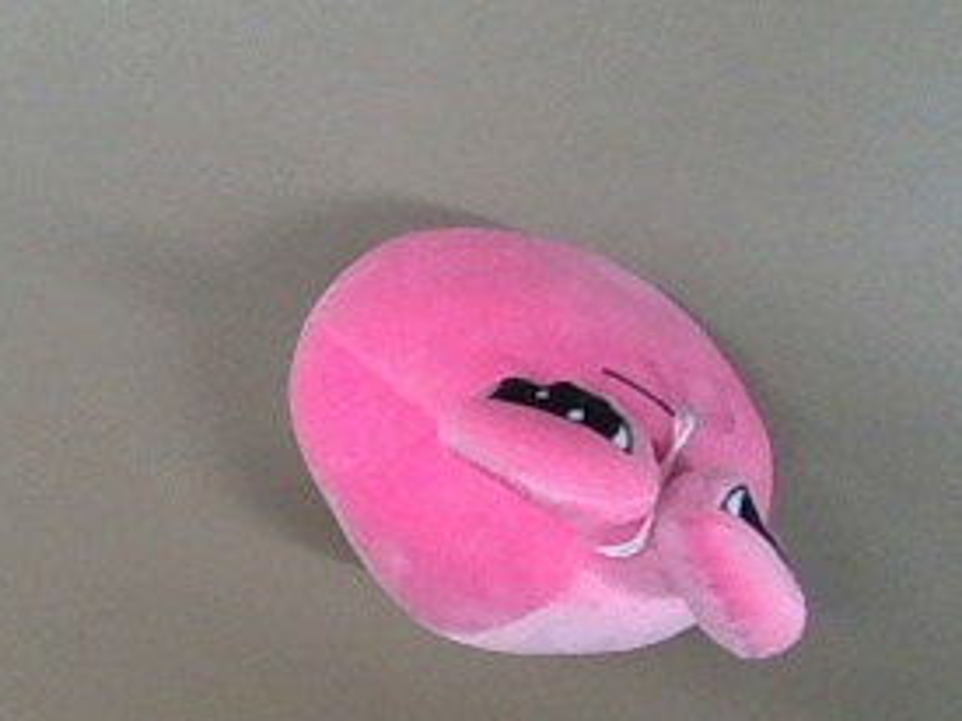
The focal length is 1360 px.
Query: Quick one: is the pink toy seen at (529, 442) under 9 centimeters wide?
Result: Nope.
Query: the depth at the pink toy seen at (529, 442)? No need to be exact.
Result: 0.39 meters.
